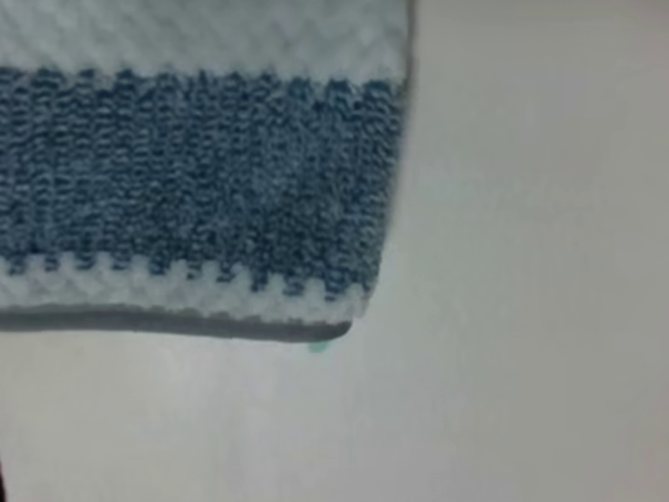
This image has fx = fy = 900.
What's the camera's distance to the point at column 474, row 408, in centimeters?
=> 25.5 cm
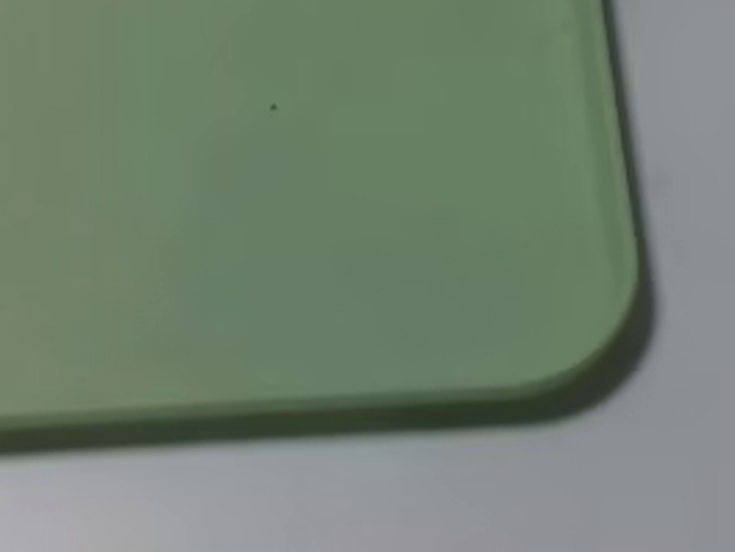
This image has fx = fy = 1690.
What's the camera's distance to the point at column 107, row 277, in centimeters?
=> 41.0 cm
